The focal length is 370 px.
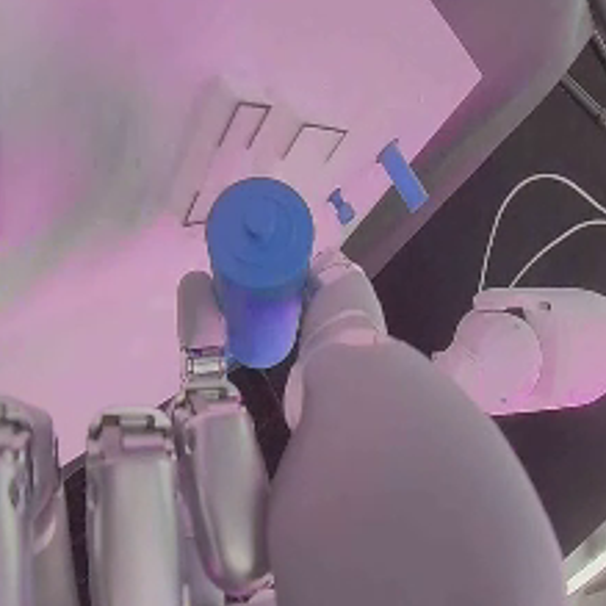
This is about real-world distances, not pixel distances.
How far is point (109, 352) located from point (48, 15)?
182mm

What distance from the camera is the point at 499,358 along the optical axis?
34.1cm

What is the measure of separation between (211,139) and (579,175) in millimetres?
742

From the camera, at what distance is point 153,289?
0.677ft

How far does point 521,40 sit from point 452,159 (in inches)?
7.38

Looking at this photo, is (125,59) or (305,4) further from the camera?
(305,4)

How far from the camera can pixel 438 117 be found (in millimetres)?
317

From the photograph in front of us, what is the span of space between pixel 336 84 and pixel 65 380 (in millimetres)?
206

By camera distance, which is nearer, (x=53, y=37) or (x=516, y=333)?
(x=53, y=37)

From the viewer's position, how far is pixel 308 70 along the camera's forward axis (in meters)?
0.161

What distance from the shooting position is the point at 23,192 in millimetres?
99

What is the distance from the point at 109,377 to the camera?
245 mm

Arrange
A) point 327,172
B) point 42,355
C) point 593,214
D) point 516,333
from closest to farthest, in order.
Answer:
point 42,355 < point 327,172 < point 516,333 < point 593,214

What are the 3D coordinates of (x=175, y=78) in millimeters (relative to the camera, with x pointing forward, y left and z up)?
(117, 42, 62)

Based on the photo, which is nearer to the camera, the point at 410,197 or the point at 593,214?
the point at 410,197

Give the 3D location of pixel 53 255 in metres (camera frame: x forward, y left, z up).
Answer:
(0.129, 0.098, 0.018)

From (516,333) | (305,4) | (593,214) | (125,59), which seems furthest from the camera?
(593,214)

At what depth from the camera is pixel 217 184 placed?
158 mm

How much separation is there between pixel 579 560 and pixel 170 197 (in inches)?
122.42

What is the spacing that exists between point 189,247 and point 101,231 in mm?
65

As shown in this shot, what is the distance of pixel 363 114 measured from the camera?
8.76 inches

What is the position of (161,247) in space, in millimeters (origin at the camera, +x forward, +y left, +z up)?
(183, 71, 24)

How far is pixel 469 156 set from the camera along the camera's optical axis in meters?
0.536
